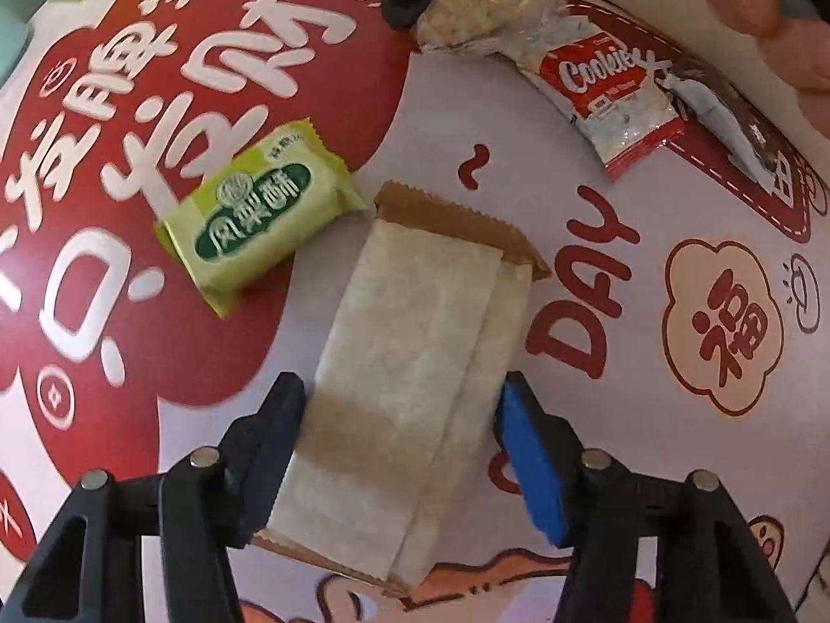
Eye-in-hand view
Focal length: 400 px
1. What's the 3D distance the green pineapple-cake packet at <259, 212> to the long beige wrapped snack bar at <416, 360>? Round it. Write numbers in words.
seven centimetres
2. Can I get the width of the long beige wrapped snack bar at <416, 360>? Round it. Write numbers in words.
six centimetres
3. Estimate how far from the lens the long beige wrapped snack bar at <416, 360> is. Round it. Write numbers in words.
twelve centimetres
